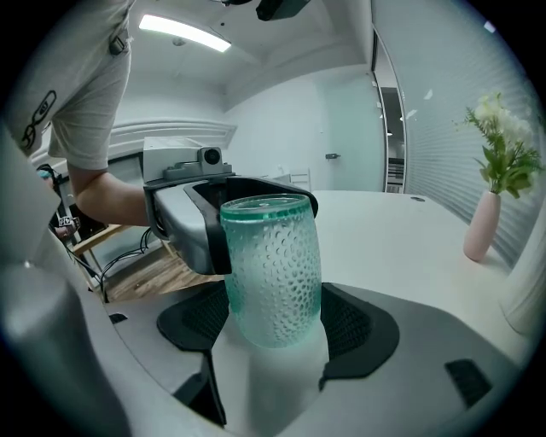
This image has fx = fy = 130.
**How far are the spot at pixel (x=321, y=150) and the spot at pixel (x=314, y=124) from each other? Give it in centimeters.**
43.2

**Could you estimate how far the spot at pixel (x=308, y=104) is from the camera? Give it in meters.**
1.564

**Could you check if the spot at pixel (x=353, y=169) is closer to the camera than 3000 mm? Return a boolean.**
True

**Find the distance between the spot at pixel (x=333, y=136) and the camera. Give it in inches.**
63.3

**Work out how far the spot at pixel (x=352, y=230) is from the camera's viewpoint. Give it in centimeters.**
28.8

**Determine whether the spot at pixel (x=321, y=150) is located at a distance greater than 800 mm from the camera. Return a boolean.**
True

